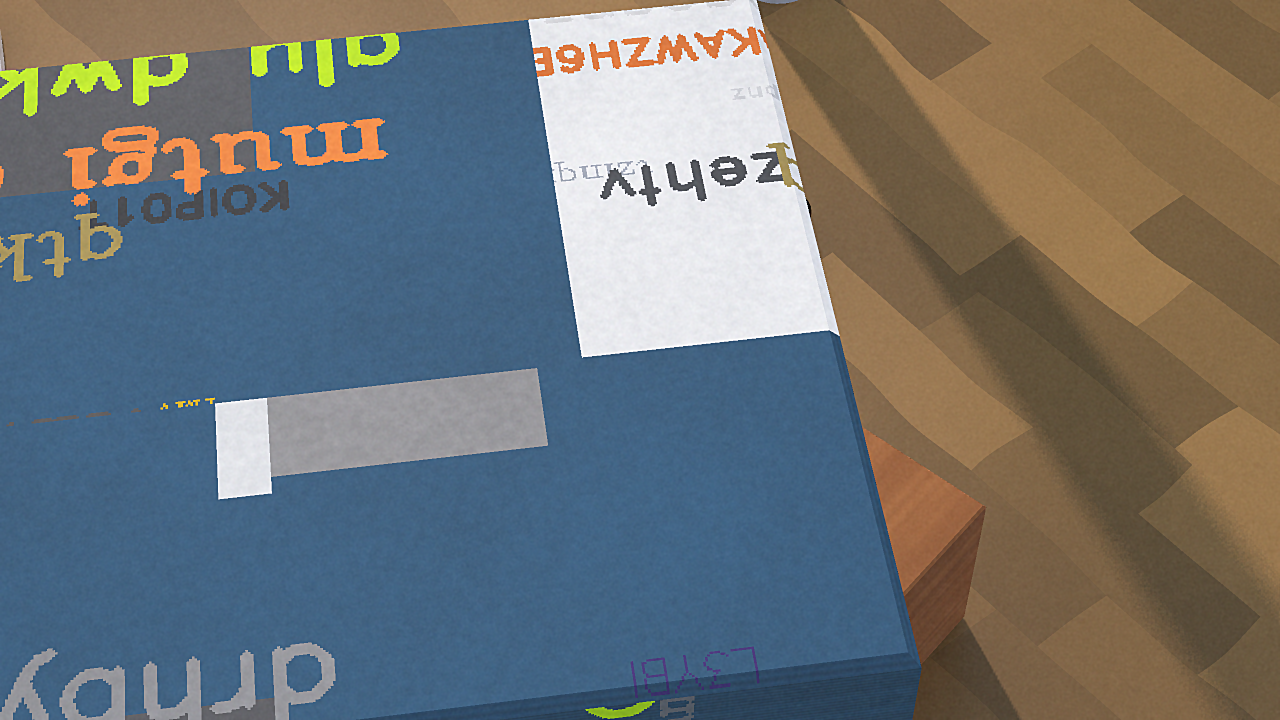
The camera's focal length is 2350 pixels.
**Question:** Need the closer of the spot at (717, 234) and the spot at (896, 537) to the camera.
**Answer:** the spot at (717, 234)

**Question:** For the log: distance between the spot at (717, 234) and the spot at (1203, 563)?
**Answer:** 18.9 cm

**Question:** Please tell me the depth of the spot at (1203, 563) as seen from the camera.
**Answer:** 34.1 cm

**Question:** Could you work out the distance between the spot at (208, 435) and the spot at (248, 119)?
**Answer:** 3.0 cm

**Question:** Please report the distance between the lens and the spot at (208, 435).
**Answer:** 16.1 cm

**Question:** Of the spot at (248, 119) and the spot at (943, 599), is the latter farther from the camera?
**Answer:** yes

